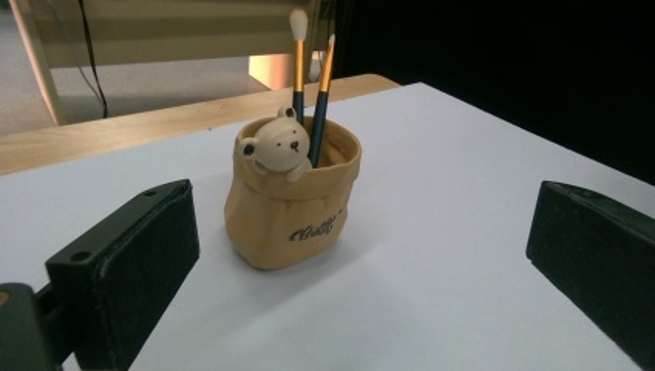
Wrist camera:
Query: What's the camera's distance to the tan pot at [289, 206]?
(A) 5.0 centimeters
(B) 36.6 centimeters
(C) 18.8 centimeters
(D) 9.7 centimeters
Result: (C) 18.8 centimeters
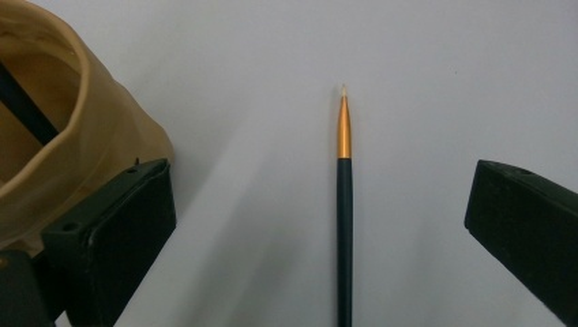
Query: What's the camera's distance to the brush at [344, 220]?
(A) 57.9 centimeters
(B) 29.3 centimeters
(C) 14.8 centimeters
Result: (C) 14.8 centimeters
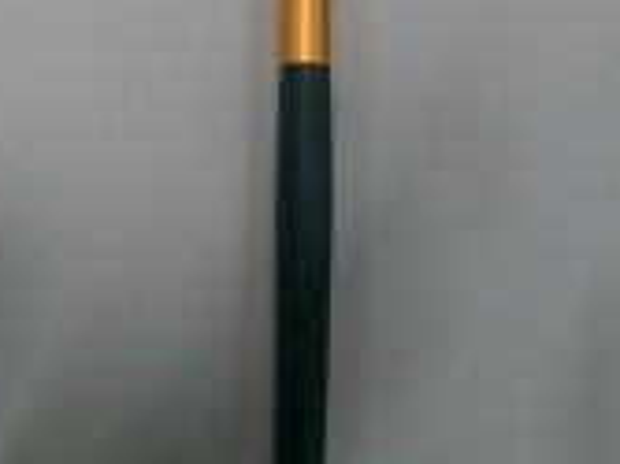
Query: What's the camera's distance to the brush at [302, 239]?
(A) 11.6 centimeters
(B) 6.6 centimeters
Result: (A) 11.6 centimeters
